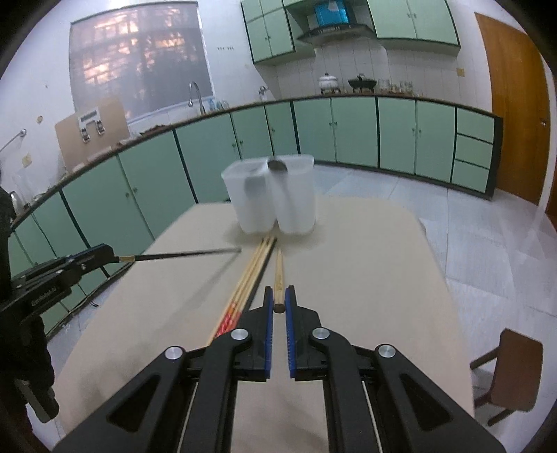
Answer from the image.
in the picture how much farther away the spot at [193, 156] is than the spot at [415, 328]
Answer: 120.4 cm
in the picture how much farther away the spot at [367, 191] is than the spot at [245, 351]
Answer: 151.4 cm
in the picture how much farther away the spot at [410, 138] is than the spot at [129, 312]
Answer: 118.6 cm
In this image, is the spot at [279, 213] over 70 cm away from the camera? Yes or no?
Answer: No
